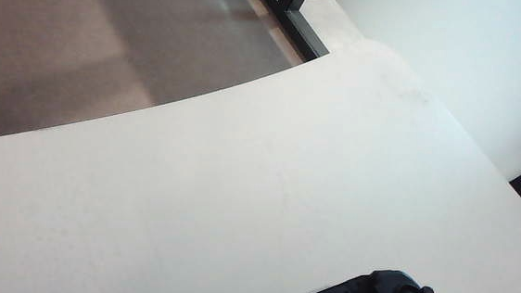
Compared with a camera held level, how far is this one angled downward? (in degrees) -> 48
